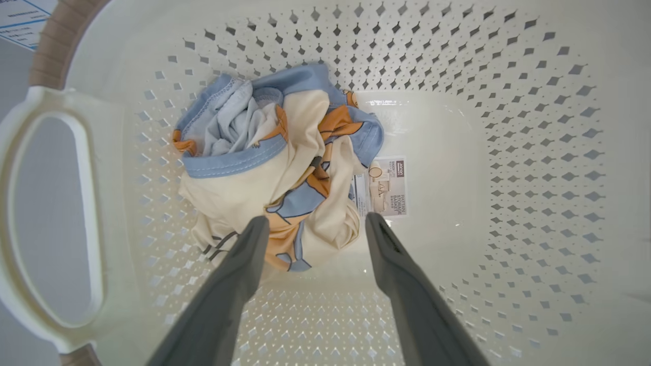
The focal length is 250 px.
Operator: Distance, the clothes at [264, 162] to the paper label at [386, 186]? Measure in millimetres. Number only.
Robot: 113
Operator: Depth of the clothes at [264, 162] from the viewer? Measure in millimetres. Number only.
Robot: 154
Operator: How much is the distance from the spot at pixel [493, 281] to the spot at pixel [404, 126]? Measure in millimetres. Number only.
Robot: 140
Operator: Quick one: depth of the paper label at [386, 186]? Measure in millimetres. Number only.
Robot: 218
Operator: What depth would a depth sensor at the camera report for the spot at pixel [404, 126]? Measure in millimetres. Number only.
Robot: 219
